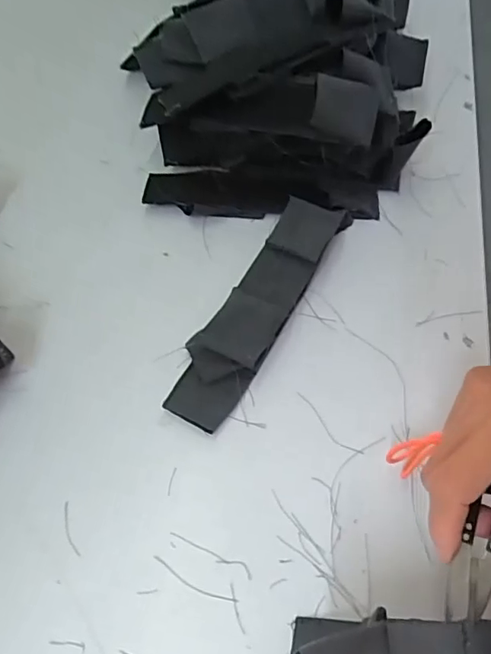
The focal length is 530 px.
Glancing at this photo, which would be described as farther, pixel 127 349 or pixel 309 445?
pixel 127 349

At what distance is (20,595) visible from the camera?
311 mm

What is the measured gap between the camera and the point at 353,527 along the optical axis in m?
0.321

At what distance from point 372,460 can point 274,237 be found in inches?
7.20

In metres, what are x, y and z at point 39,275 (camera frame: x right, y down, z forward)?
(-0.167, -0.041, 0.442)

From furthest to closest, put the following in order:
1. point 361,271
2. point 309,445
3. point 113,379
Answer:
1. point 361,271
2. point 113,379
3. point 309,445

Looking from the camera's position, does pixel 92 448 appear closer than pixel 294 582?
No

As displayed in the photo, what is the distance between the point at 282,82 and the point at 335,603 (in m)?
0.378

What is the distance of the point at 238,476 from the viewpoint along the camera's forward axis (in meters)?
0.341

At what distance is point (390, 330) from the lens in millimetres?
393

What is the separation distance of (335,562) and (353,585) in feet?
0.054

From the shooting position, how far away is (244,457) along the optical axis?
1.138 ft

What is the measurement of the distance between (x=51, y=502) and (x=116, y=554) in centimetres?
5.6

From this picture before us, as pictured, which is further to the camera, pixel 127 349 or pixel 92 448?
pixel 127 349

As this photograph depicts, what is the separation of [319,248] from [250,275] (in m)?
0.056

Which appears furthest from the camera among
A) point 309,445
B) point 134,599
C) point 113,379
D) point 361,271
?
point 361,271

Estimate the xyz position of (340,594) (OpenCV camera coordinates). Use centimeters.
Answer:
(5.6, 15.8, 30.0)

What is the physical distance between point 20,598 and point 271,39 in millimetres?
438

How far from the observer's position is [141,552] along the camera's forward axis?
31.9 cm

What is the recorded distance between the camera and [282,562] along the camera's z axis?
312mm

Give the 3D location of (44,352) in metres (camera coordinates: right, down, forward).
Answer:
(-0.148, 0.019, 0.398)

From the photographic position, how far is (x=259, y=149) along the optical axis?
45.3cm

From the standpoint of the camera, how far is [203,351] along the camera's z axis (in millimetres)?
374
